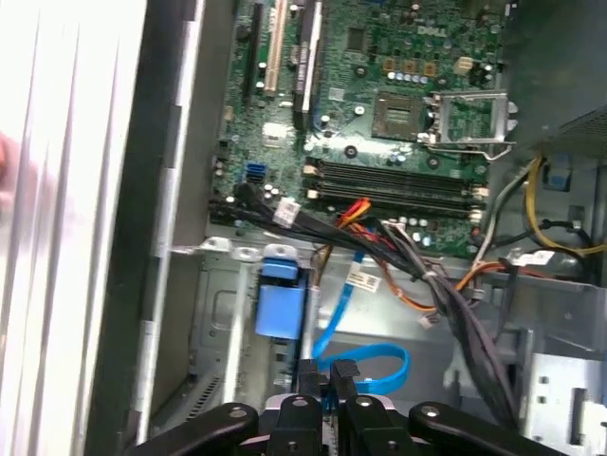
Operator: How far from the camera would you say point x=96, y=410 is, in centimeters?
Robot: 18.1 centimeters
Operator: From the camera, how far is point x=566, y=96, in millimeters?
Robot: 260 millimeters
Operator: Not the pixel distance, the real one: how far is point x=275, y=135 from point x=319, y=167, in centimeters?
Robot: 5.3 centimeters
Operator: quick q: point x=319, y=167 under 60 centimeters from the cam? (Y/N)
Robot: Y
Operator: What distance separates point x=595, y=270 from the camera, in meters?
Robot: 0.331 meters
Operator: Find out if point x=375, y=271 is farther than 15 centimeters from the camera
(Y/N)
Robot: Y
